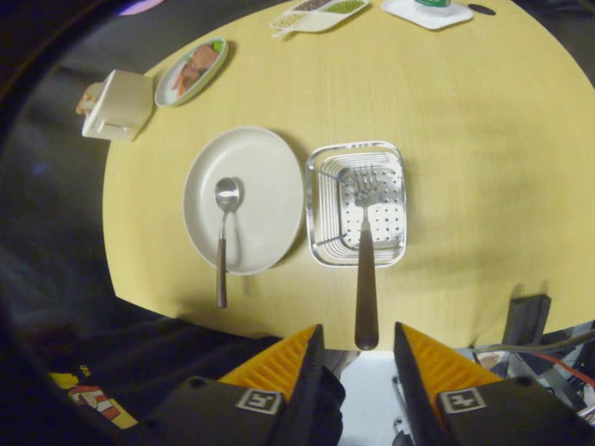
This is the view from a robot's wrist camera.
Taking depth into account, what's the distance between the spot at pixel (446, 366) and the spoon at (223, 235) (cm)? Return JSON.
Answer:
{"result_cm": 30.9}
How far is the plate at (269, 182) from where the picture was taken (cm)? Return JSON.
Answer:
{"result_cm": 32.7}
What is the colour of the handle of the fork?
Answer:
Dark brown
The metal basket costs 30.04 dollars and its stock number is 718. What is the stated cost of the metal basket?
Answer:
The stated cost of the metal basket is 30.04 dollars.
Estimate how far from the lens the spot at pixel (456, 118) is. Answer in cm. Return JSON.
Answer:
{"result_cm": 22.9}
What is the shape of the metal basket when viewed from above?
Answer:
The metal basket is rectangular with rounded corners.
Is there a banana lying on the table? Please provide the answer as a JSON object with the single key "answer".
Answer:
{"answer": "no"}
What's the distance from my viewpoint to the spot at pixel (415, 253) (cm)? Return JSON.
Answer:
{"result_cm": 25.5}
